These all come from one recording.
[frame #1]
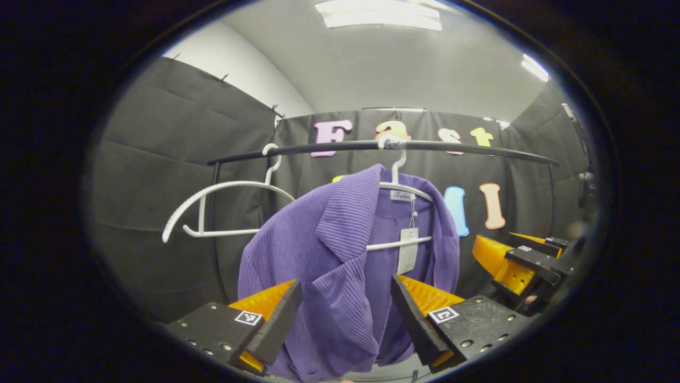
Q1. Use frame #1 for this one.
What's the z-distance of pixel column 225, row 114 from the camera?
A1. Around 84.5cm

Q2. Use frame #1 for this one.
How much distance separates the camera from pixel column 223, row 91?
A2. Around 77.7cm

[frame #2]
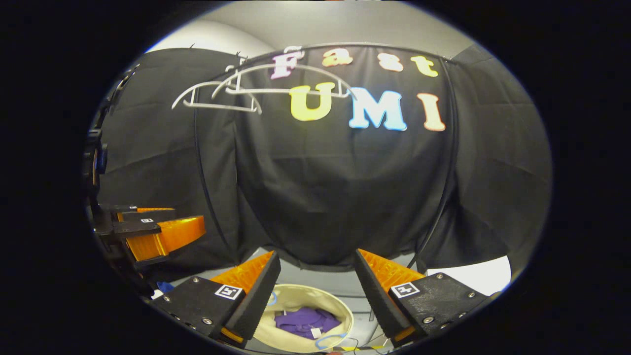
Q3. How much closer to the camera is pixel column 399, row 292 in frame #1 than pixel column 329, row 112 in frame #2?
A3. 76.3cm

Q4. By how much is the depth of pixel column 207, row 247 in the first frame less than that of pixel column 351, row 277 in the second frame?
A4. 27.0cm

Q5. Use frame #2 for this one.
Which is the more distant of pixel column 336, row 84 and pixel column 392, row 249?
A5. Pixel column 392, row 249

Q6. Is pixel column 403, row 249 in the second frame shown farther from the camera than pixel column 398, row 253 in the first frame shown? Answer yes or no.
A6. Yes

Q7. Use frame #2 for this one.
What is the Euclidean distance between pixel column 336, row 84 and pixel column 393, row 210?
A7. Around 100.5cm

